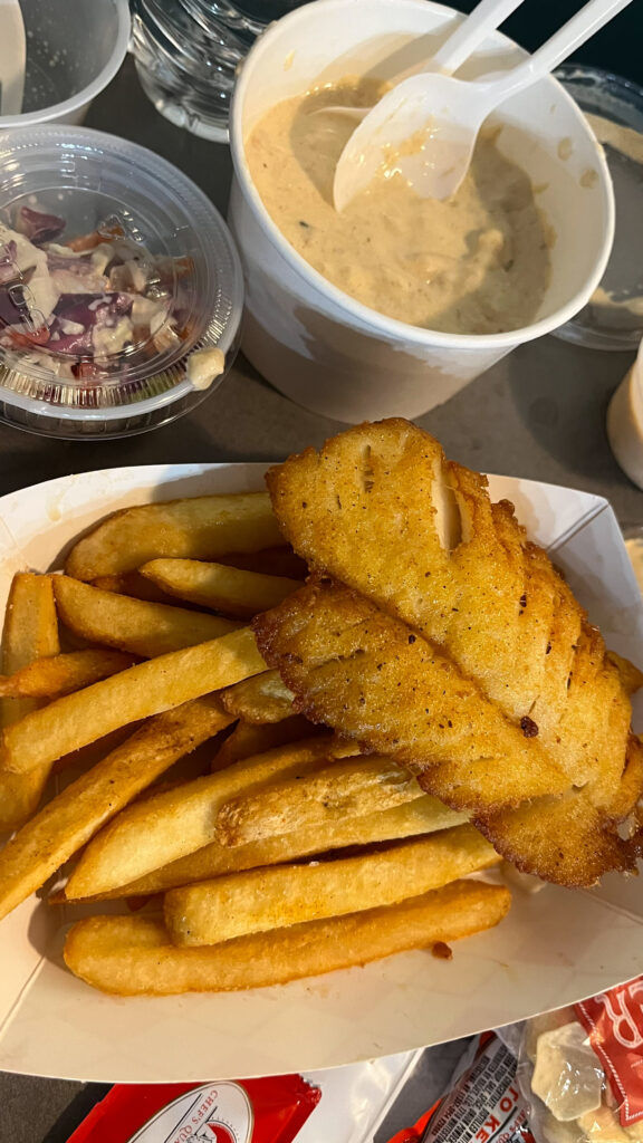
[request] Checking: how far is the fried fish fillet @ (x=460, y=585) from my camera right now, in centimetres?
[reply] About 25.1 centimetres.
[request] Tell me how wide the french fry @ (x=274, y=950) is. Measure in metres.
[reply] 0.012 metres or so.
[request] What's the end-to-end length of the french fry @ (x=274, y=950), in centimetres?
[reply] Estimated 10.5 centimetres.
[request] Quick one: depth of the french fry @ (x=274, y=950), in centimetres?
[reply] I'd estimate 26.9 centimetres.
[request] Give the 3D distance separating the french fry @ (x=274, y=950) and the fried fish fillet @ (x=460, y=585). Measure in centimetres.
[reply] About 9.9 centimetres apart.
